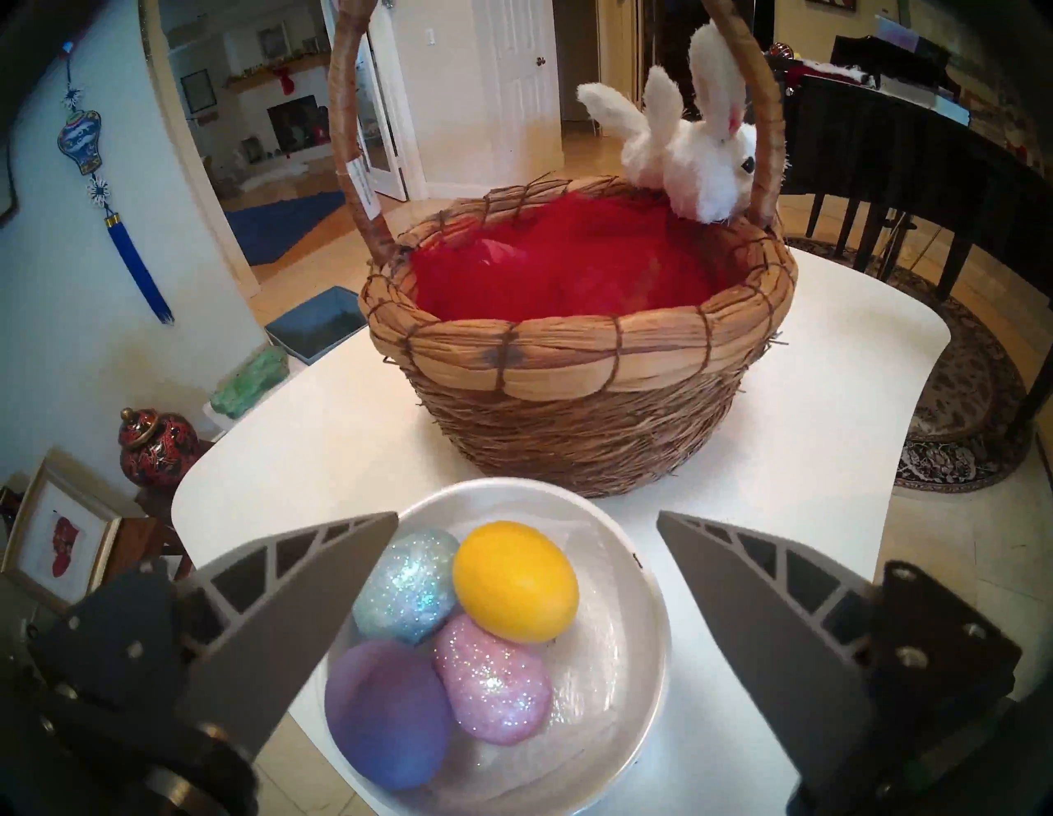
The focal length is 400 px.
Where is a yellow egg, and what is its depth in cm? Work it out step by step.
Position in the image: (514, 581)
Opposite edges: (464, 539), (567, 628)
Span in pixels = √((567 - 464)² + (628 - 539)²) = 136 px
Physical span ≈ 4.8 cm
Distance from the camera = focal length × physical span / span in pixels = 400 × 4.8 / 136 = 14.1 cm
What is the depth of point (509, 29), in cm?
243.1
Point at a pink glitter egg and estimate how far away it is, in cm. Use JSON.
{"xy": [494, 686], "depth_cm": 13.1}
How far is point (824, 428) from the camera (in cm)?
25.9
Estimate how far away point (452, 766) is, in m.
0.13
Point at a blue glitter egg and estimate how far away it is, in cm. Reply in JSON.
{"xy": [407, 587], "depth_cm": 15.4}
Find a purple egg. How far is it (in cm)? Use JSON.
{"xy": [383, 721], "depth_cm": 11.0}
